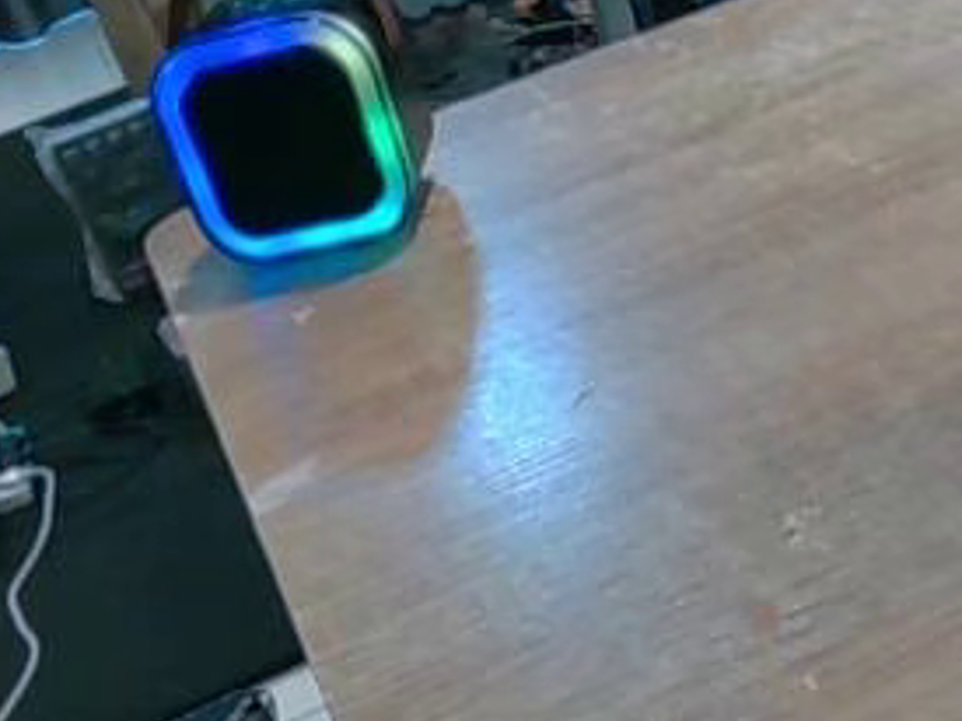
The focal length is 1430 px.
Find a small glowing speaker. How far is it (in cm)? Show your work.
Pixel: (292, 131)
Endpoints: (155, 108), (399, 34)
Span in the image = sqrt((399 - 155)**2 + (108 - 34)**2) = 255 px
True span ~ 8.9 cm
Distance = focal length * true span / span in the image = 1430 * 8.9 / 255 = 49.9 cm
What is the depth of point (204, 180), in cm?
50.3
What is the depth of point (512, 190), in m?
0.520
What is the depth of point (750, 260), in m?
0.431
